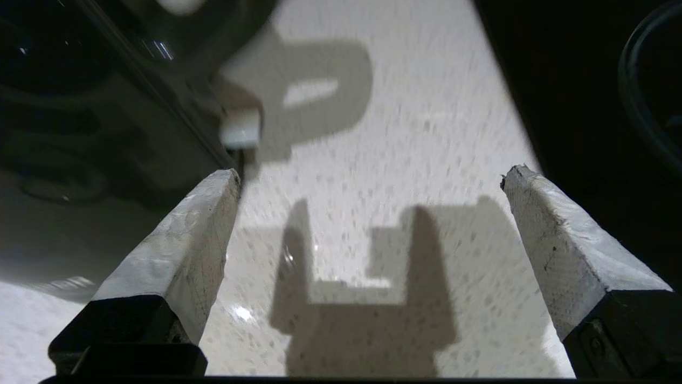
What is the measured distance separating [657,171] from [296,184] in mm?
193

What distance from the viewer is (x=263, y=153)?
207mm

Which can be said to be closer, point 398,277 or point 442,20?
point 398,277

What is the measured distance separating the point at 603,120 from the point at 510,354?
0.14 metres

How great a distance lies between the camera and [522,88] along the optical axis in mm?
213

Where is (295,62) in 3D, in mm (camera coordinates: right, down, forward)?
(-31, -88, 238)

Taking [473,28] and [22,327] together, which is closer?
[22,327]

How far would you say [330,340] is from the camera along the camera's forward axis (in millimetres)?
159

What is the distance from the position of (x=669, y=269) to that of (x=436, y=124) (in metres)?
0.13

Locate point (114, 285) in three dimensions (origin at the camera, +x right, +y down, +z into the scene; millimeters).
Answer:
(-47, 20, 72)

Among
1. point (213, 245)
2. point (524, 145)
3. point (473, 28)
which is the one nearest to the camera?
point (213, 245)

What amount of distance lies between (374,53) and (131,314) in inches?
8.53

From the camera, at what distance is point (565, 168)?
7.37 inches

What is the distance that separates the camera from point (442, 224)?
0.18 metres

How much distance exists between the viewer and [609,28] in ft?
0.75

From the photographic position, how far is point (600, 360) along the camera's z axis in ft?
0.23

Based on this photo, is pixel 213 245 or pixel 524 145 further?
pixel 524 145

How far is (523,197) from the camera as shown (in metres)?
0.10

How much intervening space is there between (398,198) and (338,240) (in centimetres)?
3.9

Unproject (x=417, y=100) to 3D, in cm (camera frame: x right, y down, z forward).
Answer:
(4.7, -5.7, 21.7)

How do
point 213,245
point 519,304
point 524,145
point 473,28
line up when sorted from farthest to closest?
point 473,28 > point 524,145 > point 519,304 > point 213,245

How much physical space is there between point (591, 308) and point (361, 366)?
107 mm

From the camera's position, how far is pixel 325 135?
210 mm
